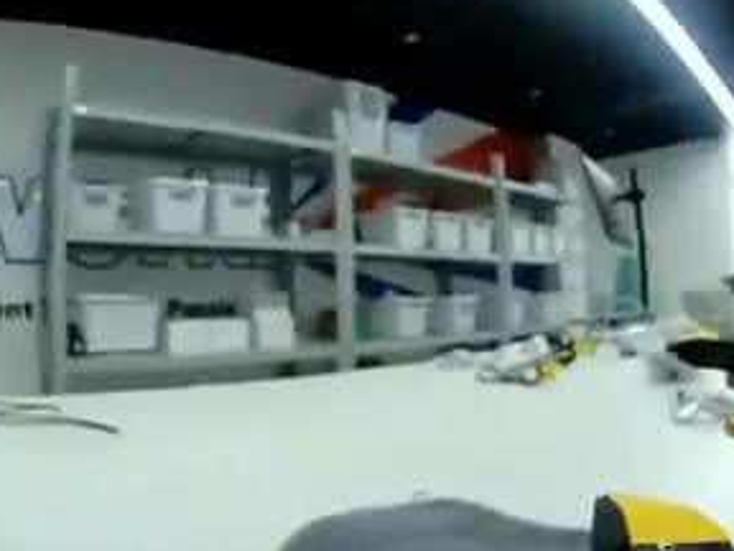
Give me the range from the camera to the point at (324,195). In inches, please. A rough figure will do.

141 inches.

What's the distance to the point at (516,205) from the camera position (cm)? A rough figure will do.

479 centimeters.

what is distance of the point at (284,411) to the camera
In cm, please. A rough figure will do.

101 centimeters.

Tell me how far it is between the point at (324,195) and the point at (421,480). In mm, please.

3083 millimeters.

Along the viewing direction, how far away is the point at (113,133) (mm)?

2392 millimeters.

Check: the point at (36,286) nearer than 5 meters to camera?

Yes.

